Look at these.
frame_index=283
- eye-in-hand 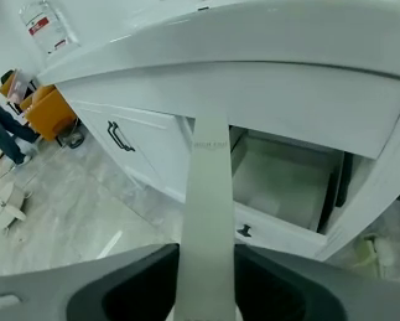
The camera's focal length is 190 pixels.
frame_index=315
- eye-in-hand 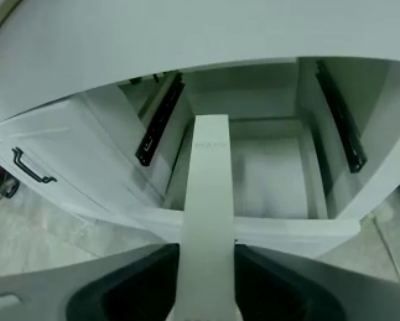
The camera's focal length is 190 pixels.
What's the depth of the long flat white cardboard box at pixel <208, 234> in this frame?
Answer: 10.7 cm
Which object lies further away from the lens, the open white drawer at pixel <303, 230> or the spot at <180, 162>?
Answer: the spot at <180, 162>
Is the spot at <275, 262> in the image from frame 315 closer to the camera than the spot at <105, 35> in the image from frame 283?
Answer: yes
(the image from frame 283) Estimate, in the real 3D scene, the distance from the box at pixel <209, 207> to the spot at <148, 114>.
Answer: 27.1 cm
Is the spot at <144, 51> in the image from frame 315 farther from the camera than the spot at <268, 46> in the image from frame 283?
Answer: no
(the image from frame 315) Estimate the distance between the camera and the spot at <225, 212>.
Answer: 11.3 cm
